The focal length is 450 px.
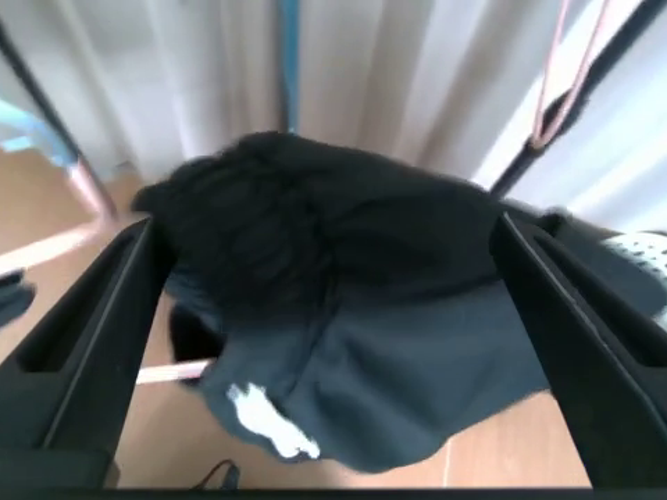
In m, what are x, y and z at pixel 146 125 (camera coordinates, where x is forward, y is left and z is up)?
(1.041, 0.451, 0.300)

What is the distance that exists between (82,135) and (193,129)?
1.353 feet

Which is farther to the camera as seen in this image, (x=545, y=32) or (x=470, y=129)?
(x=470, y=129)

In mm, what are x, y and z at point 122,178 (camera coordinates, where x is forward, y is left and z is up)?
(1380, 676, 230)

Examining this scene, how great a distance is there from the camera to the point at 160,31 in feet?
2.349

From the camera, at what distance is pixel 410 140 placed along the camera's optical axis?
89.9cm

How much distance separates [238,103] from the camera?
925mm

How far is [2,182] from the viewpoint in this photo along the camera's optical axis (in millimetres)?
1341

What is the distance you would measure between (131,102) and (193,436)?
2.667 feet

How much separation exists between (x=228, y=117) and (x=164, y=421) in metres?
0.760

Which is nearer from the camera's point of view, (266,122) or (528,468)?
(266,122)

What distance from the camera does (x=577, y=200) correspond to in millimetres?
941

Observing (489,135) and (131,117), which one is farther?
(131,117)

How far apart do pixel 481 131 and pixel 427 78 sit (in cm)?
16.0

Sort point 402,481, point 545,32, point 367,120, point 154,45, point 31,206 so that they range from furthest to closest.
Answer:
point 31,206 > point 402,481 > point 367,120 > point 154,45 > point 545,32

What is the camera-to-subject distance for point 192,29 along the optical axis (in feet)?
2.414

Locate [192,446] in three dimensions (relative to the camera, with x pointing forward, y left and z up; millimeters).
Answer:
(1069, 347, -484)

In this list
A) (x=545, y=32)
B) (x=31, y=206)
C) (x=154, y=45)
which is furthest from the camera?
(x=31, y=206)

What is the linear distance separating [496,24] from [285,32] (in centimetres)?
31.8

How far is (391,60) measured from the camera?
2.418 ft

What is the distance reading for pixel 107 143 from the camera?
120.7 cm

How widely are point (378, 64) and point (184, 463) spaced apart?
98.2cm

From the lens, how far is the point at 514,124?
2.491 feet
